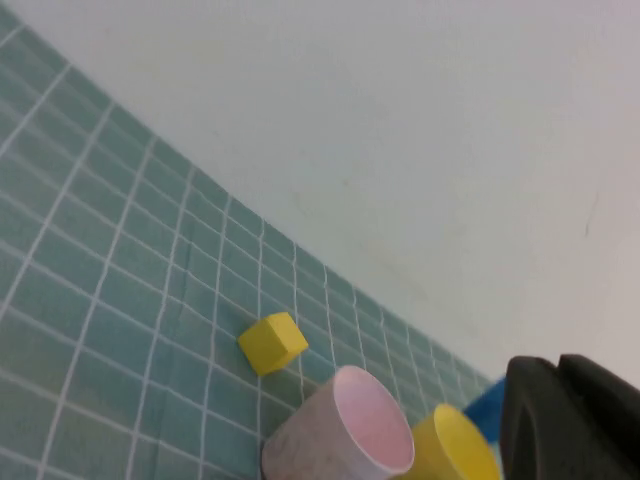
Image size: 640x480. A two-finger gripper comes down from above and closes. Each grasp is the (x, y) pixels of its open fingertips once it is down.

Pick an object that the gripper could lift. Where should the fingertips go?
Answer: [[254, 317], [276, 382]]

